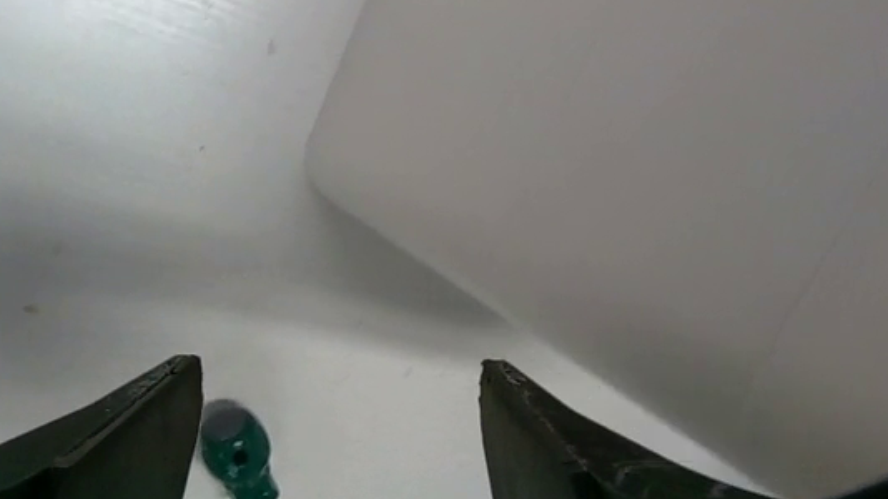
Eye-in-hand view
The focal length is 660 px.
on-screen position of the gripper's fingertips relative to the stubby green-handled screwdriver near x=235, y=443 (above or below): Above.
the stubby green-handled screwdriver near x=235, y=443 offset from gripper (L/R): 5.6 centimetres left.
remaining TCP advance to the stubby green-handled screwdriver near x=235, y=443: 6.3 centimetres.
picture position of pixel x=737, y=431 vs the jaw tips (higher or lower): Lower.
